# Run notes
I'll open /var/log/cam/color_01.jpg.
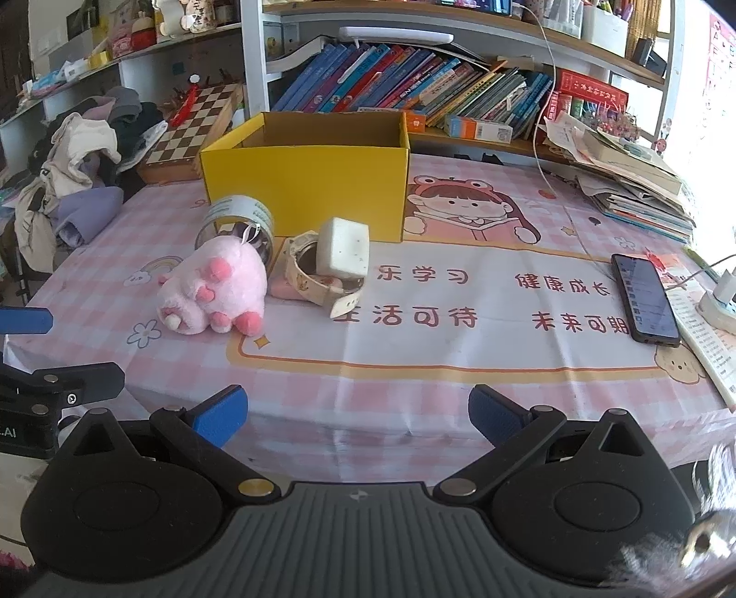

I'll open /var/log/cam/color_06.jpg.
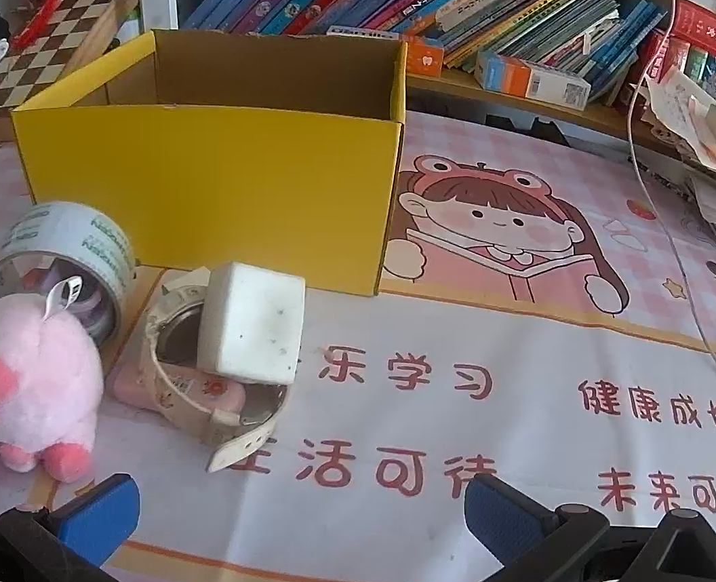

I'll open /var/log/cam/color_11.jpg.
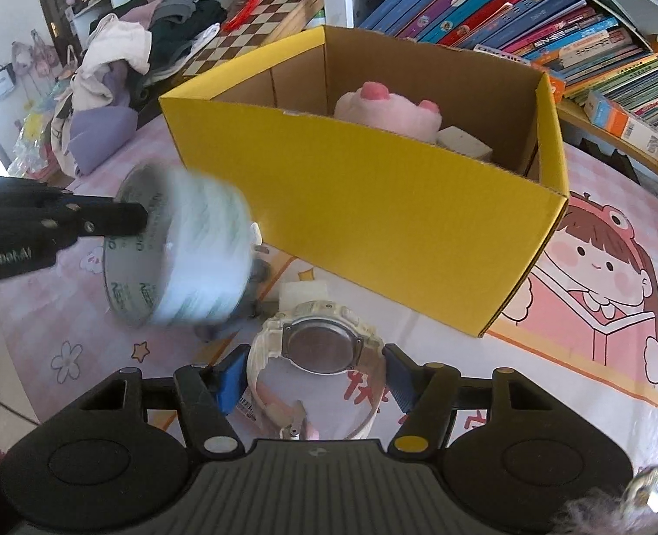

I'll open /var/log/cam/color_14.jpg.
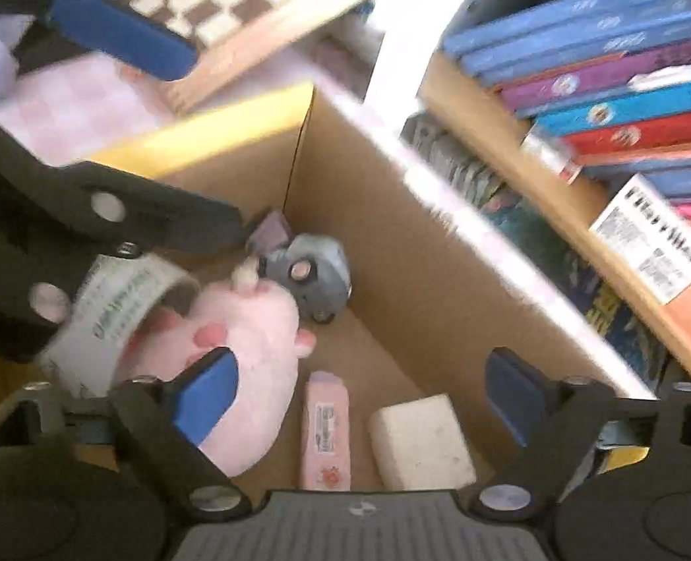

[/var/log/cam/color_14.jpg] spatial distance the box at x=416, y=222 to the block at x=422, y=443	11.1 cm
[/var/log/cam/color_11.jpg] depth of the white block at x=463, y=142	27.1 cm
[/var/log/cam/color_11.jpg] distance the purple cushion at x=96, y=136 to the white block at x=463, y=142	45.3 cm
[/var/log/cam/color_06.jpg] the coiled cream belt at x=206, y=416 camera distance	20.8 cm
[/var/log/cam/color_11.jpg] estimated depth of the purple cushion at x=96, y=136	33.5 cm
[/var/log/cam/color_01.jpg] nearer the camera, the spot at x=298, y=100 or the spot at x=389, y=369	the spot at x=389, y=369
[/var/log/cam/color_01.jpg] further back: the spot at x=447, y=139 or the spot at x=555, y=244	the spot at x=447, y=139
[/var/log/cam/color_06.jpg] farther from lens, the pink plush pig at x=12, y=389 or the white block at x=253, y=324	the white block
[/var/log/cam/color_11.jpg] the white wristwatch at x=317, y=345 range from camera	14.1 cm
